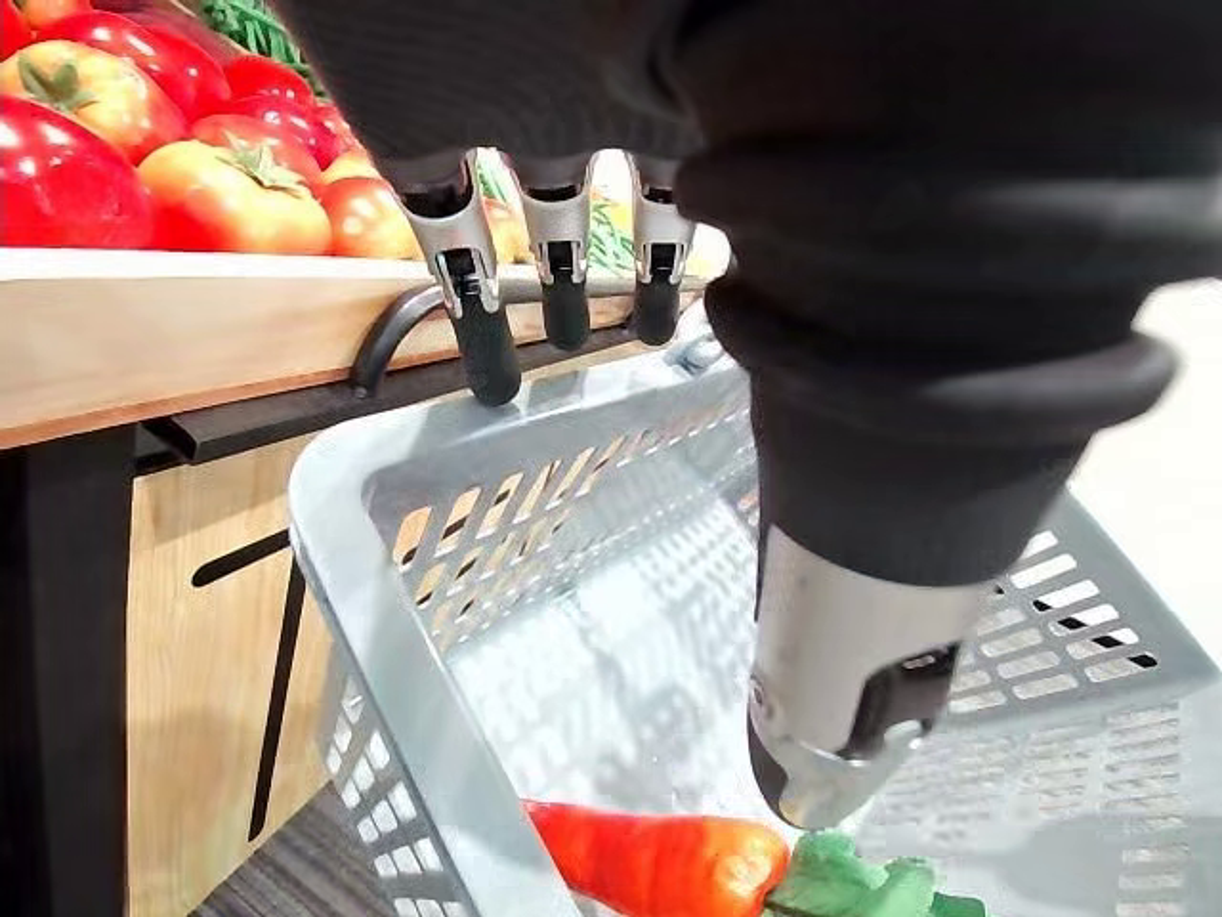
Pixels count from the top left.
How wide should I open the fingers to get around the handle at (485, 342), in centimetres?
1.3 centimeters
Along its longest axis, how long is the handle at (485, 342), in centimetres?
2.9 centimeters
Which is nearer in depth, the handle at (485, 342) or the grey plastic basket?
the handle
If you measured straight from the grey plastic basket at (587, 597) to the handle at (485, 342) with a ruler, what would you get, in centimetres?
22.6 centimeters
